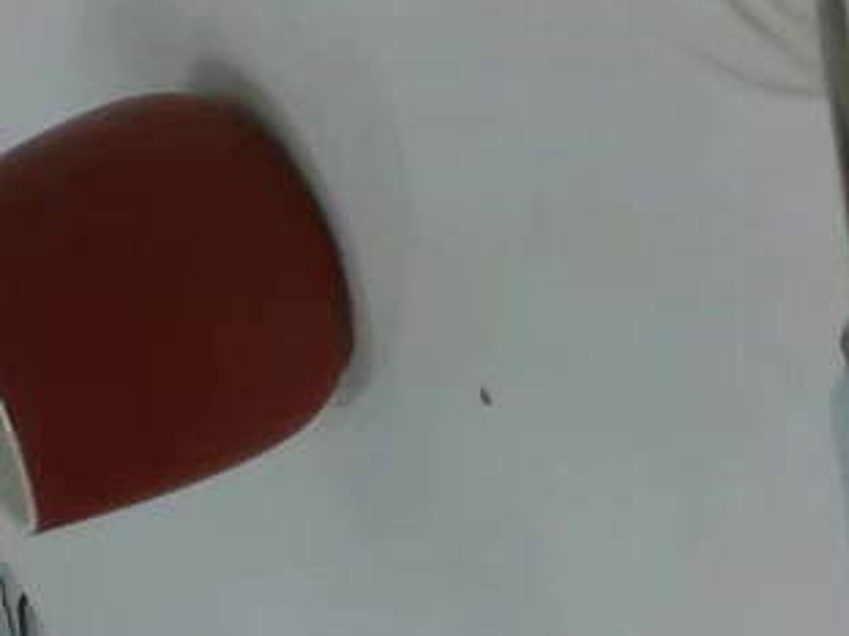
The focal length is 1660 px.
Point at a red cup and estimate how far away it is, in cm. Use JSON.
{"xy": [121, 298], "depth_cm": 36.3}
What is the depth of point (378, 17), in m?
0.329
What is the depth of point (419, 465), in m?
0.400
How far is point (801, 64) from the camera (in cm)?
23.3
